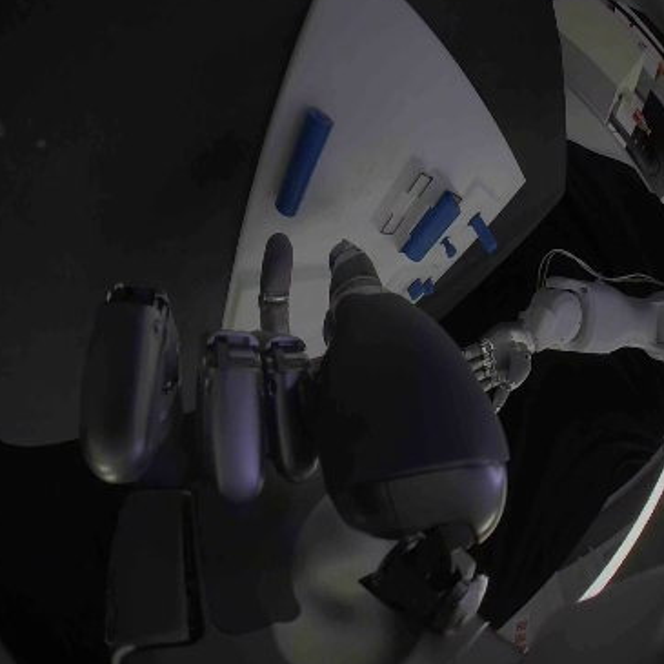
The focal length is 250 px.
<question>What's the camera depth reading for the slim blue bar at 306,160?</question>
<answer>around 111 millimetres</answer>
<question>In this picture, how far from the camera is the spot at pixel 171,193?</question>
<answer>around 105 millimetres</answer>
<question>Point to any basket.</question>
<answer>no basket visible</answer>
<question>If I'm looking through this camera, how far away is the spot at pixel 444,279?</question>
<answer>around 480 millimetres</answer>
